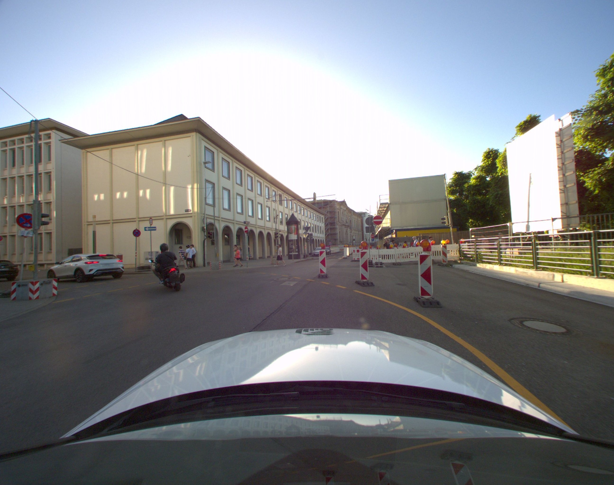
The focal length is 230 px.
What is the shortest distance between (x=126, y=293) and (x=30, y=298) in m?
2.85

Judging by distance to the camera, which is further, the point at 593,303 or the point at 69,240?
the point at 69,240

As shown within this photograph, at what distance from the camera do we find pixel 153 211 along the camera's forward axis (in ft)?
64.3

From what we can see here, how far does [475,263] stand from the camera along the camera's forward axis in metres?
11.9

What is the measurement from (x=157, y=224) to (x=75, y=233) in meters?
15.0

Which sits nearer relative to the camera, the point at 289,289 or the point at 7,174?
the point at 289,289

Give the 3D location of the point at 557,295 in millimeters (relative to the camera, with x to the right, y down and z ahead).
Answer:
(6213, 1360, 5800)

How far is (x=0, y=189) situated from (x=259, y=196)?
28.6 m

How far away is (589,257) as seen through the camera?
24.0ft

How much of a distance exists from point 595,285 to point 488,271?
3884 millimetres

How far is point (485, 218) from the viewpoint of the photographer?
82.5 ft

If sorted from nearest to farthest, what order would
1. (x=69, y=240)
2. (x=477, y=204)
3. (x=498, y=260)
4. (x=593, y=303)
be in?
(x=593, y=303) < (x=498, y=260) < (x=477, y=204) < (x=69, y=240)

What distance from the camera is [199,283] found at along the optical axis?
31.5 feet

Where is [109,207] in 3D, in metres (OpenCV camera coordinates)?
(-17.95, -2.97, 20.42)

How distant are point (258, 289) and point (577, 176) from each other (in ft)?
55.9

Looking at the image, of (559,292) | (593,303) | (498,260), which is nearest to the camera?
(593,303)

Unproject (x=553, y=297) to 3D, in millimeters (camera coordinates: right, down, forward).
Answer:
(5944, 1364, 5651)

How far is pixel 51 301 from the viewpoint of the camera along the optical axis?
7.33 m

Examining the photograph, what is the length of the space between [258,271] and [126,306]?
7543 millimetres

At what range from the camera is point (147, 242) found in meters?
19.7

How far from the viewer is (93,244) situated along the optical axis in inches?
699

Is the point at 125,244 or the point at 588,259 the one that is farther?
the point at 125,244

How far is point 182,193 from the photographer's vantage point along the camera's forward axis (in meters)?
19.1
